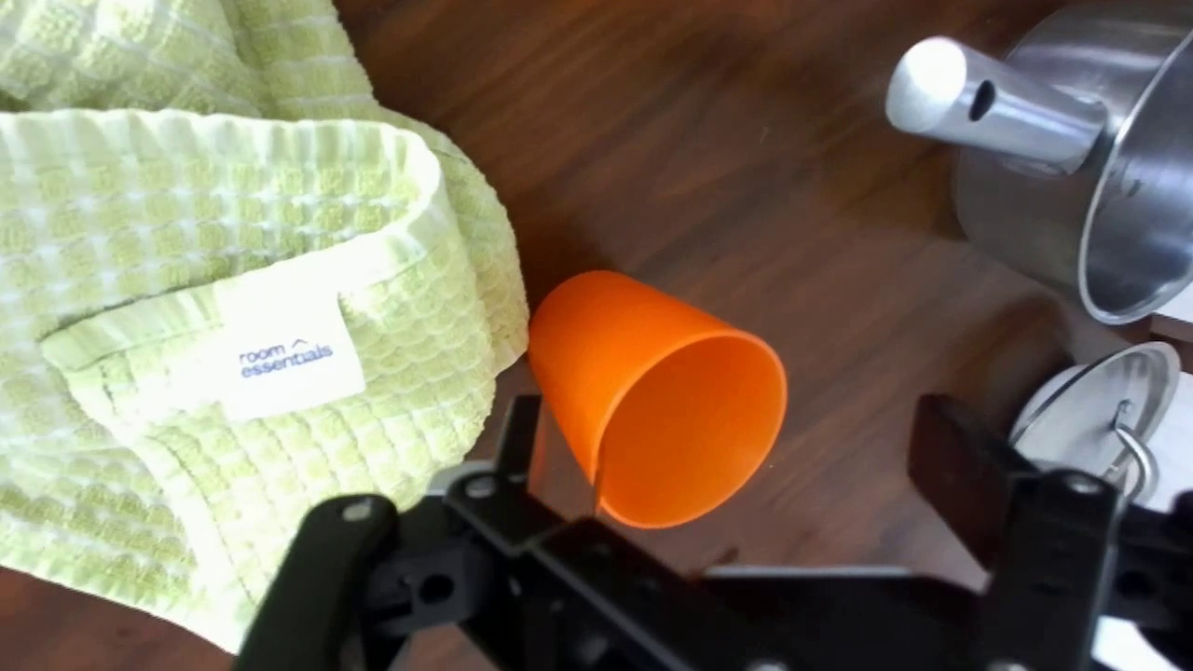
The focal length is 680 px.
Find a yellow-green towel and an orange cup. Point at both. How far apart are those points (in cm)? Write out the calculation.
Yellow-green towel: at (168, 194), depth ≈ 15.5 cm
Orange cup: at (665, 383), depth ≈ 27.2 cm
Gap in the image plane ≈ 13.3 cm
Depth gap = 27.2 - 15.5 = 11.7 cm
Straight-line distance = √(gap in the image plane² + depth gap²) = √(13.3² + 11.7²) = 17.7 cm
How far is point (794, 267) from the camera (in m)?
0.329
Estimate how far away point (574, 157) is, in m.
0.250
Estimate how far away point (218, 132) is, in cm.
15.0
